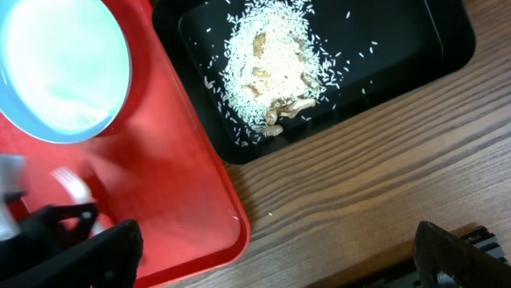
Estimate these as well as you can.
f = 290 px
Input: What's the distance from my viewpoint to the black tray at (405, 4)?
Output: 28.7 centimetres.
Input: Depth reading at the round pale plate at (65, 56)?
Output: 33.0 centimetres.
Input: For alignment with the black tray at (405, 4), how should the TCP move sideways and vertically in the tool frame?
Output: Right 12.9 centimetres and up 6.8 centimetres.
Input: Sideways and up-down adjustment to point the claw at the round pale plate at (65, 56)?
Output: Left 25.1 centimetres and up 1.2 centimetres.
